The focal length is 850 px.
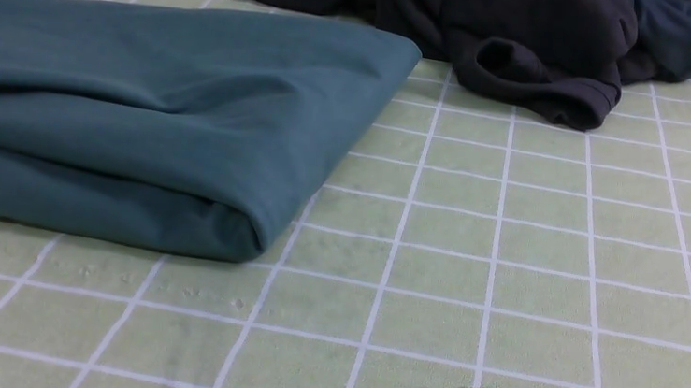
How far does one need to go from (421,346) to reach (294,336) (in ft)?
0.175

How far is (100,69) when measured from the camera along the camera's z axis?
1.560 ft

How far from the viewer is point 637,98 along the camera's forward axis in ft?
1.932

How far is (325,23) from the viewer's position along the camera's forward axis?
545mm

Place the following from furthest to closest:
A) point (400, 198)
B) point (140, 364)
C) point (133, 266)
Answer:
1. point (400, 198)
2. point (133, 266)
3. point (140, 364)

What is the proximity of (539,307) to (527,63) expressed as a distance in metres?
0.208

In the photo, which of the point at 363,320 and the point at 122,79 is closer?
the point at 363,320

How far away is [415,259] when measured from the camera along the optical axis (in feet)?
1.340

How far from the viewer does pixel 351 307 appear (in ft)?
1.223

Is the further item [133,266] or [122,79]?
[122,79]

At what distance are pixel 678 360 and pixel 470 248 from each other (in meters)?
0.113

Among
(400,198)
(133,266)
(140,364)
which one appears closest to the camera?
(140,364)

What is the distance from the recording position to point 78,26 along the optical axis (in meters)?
0.533

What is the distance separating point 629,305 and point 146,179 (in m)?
0.230

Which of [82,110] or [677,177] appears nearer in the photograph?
[82,110]

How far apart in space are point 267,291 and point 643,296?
0.178 m

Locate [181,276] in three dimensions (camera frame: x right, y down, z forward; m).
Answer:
(-0.072, 0.037, 0.383)

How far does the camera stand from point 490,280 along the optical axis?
1.303 ft

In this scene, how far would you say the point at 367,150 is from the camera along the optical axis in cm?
49.6

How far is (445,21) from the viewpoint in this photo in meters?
0.599

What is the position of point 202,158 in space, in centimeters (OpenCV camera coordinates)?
(-6.4, -1.6, 38.9)

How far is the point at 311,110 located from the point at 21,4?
0.231 m

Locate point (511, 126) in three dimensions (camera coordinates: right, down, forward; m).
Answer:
(0.106, -0.043, 0.535)
